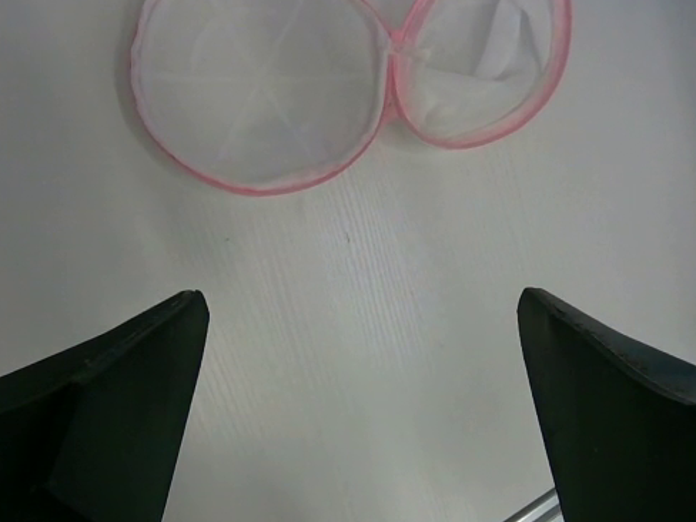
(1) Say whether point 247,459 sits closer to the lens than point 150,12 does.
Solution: no
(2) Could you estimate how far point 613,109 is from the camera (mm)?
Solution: roughly 493 mm
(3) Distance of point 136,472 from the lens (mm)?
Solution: roughly 108 mm
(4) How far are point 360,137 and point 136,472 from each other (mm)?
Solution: roughly 292 mm
